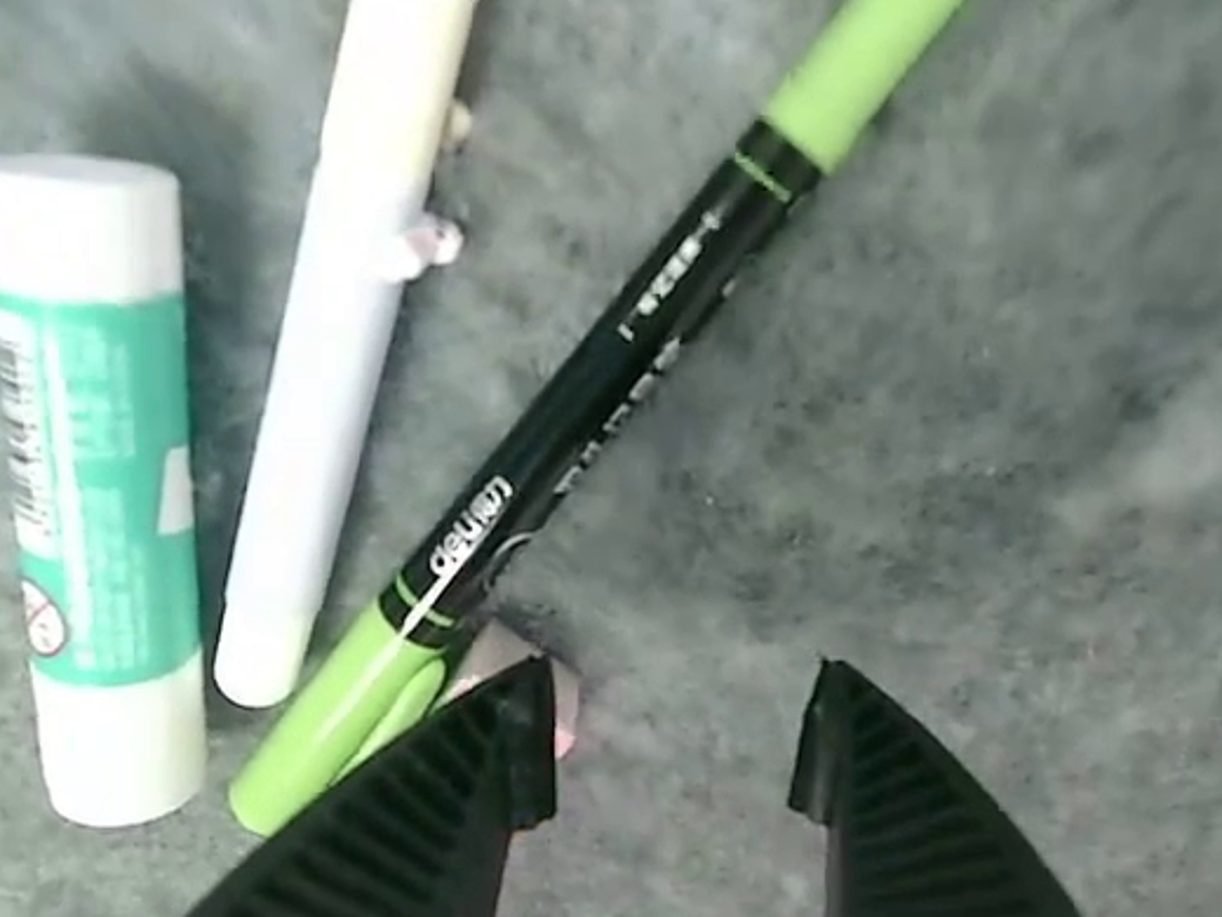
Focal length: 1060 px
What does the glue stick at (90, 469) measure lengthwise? My estimate is 8.6 cm.
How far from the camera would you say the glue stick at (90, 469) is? It's about 12.5 cm away.
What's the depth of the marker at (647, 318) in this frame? Estimated at 12.6 cm.
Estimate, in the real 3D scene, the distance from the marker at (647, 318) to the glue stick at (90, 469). Best guess: 6.8 cm.
